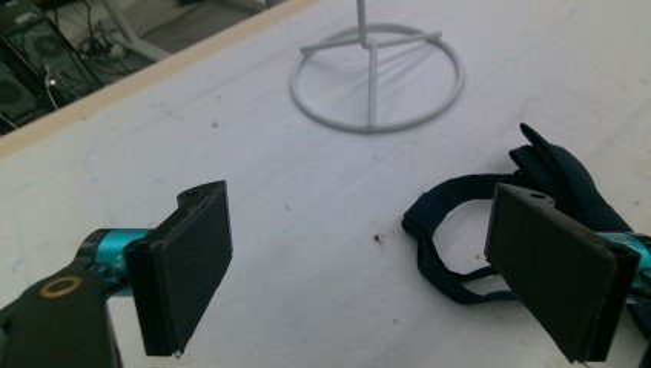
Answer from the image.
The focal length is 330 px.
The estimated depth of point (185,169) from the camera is 24cm.
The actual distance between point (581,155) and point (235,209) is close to 22cm.
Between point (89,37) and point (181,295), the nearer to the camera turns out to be point (181,295).
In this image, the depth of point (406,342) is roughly 15cm.
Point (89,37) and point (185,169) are 185cm apart.
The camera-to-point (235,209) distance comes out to 21cm.
